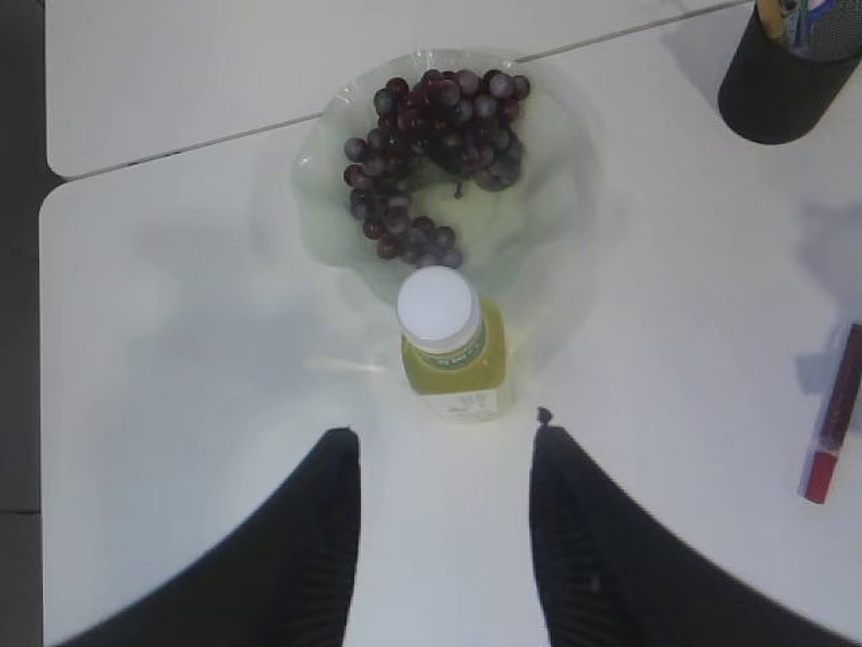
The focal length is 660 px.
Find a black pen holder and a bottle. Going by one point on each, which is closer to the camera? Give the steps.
Black pen holder: pixel (776, 93), depth: about 47.8 cm
Bottle: pixel (453, 343), depth: about 32.0 cm
Comparison: 32.0 < 47.8
Closer to the camera: bottle
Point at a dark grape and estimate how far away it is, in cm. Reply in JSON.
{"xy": [501, 86], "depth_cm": 50.0}
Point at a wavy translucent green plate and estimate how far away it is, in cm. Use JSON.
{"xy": [501, 228], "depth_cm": 54.3}
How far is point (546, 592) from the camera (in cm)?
10.7
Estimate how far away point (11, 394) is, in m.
0.668
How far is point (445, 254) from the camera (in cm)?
52.6
